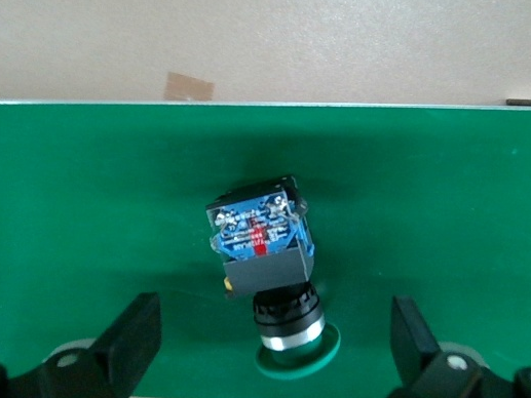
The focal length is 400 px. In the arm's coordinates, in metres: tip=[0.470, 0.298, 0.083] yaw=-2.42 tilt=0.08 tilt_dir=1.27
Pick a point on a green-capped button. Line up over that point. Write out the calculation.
Green-capped button: pixel (267, 268)
Spot straight below the gripper: (279, 306)
Gap right in the image ≈ -0.003 m
Gap up in the image ≈ 0.021 m
Image right, in the arm's axes = (cos(yaw), sin(yaw)) = (cos(-2.42), sin(-2.42)) = (-0.751, -0.661)
Image up, in the arm's axes = (-sin(yaw), cos(yaw)) = (0.661, -0.751)
Move = gap right * image right + gap up * image up = -0.003 * (-0.751, -0.661) + 0.021 * (0.661, -0.751) = (0.016, -0.014) m
New position = tip + move = (0.470, 0.298) + (0.016, -0.014) = (0.486, 0.284) m
Distance to move = sqrt(0.016^2 + (-0.014)^2) = 0.021 m
Lined up before moving (within 0.02 m)? 0.021 >= 0.02, so no
